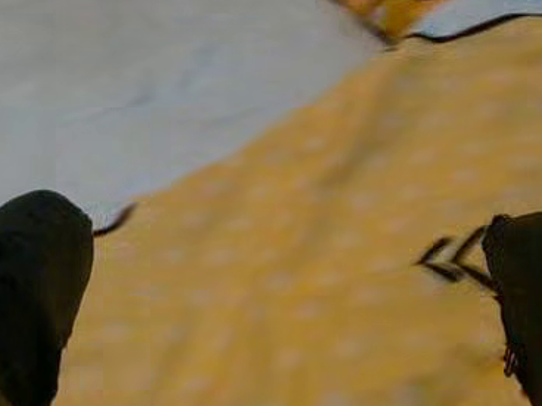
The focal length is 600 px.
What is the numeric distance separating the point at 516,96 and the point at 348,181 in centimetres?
10.2

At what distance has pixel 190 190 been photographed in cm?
34.9

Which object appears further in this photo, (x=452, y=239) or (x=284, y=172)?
(x=284, y=172)

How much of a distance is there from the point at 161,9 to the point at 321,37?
0.211m

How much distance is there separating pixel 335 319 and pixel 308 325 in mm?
11

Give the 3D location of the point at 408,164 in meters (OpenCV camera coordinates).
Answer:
(0.072, -0.021, 0.314)

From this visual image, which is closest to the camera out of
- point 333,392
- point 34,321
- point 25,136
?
point 34,321

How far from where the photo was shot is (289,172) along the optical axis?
340 millimetres

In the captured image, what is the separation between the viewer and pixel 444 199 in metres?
0.290

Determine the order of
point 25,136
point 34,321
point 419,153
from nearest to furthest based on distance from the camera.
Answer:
1. point 34,321
2. point 419,153
3. point 25,136

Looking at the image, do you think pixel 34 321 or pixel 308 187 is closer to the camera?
pixel 34 321

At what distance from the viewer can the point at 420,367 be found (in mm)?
231

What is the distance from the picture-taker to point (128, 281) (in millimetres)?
303

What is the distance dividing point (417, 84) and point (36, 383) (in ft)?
1.016

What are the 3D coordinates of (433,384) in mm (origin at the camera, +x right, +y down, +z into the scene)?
(59, 66, 225)

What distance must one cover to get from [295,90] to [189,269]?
0.220 metres

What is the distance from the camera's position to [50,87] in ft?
1.747

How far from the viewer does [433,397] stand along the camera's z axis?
0.222 metres

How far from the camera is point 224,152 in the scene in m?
0.413

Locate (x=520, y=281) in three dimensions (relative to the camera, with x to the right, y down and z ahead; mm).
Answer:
(39, 12, 95)

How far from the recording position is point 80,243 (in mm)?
97

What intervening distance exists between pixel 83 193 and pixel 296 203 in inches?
6.29

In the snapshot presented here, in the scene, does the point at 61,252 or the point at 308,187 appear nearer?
the point at 61,252
